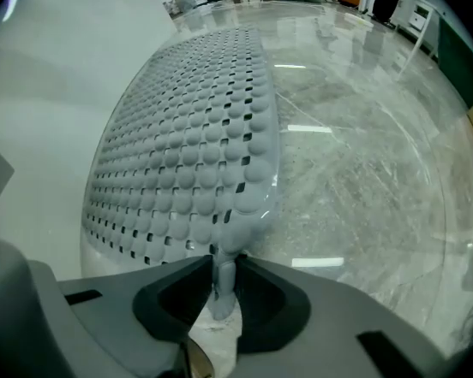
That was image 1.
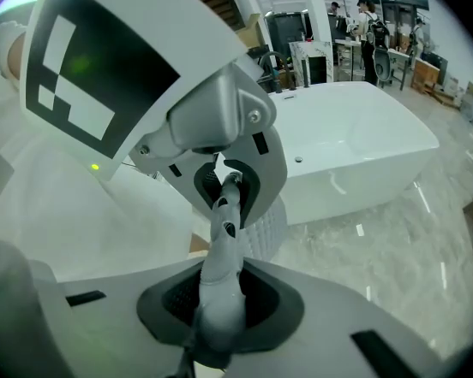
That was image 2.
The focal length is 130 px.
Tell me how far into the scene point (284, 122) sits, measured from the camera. 85.6cm.
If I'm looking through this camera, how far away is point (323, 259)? 68.8cm.
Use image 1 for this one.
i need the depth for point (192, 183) 12.7cm.
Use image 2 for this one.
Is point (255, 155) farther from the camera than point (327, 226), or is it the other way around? Point (327, 226).
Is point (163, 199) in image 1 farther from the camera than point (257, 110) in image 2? Yep.
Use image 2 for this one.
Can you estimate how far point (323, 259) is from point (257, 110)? 95.9cm.
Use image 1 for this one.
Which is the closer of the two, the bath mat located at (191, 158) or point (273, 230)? Point (273, 230).
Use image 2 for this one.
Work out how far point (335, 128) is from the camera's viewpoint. 81.9cm.
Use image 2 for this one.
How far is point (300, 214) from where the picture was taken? 72.5cm.
